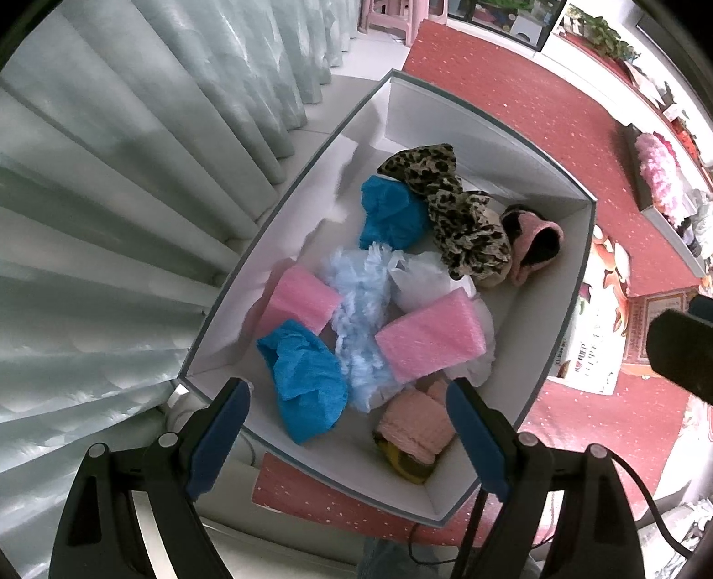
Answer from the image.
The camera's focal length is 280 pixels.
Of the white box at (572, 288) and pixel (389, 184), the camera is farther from pixel (389, 184).
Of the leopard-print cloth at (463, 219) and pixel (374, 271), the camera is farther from pixel (374, 271).
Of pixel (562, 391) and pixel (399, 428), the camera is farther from pixel (562, 391).
